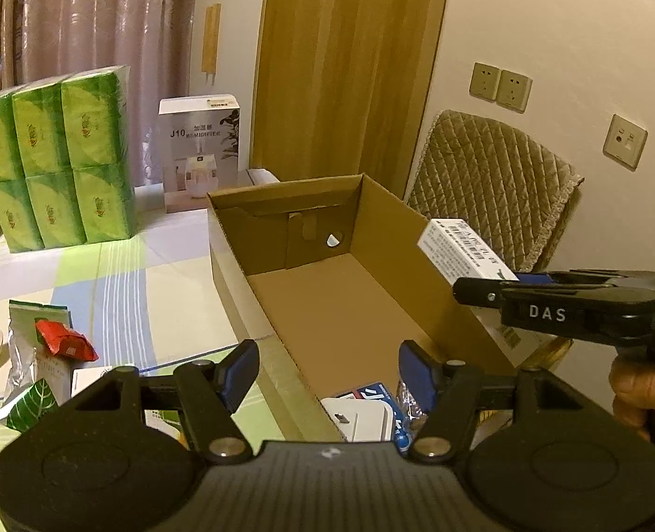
Given the humidifier box at (201, 151) and the quilted chair at (492, 184), return the one farther from the camera.
[a] the quilted chair
[b] the humidifier box
a
Depth order question: does the red packet at (63, 346) come after the surface at (538, 486) going away from the camera?
[a] Yes
[b] No
a
Looking at this photo, what's the depth of the surface at (263, 106)?
[a] 1366 millimeters
[b] 2810 millimeters
[c] 323 millimeters
[d] 664 millimeters
d
i need the depth for the open cardboard box at (436, 287)
[a] 376 millimeters
[b] 760 millimeters
a
What is the distance between the camera and the surface at (560, 482)?
[a] 189 millimeters
[b] 70 millimeters
[c] 42 millimeters
[d] 115 millimeters
c
Let me check the distance from the open cardboard box at (436, 287) to the quilted chair at (492, 184).
[a] 302 millimeters
[b] 461 millimeters
[c] 704 millimeters
[d] 197 millimeters
b
